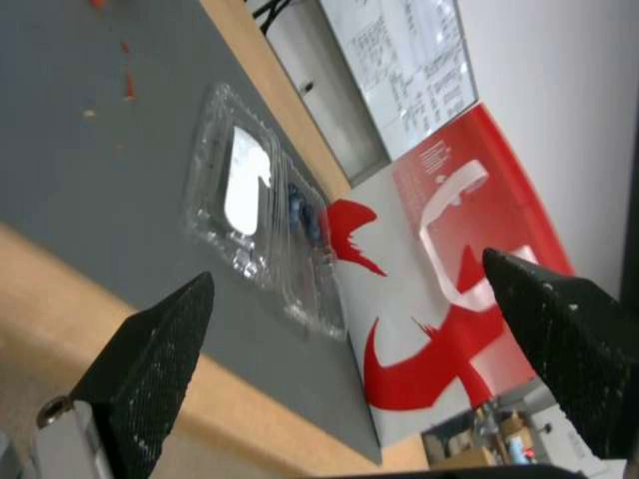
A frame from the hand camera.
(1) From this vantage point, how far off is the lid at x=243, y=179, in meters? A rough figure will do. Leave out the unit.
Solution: 0.36
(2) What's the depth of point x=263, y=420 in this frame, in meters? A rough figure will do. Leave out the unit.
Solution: 0.27
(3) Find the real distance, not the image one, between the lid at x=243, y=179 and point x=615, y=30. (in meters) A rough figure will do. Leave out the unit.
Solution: 3.03
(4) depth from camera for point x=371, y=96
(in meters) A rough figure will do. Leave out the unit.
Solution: 2.89
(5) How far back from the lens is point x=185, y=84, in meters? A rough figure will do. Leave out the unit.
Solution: 0.34
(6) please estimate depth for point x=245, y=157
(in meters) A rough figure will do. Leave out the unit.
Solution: 0.39
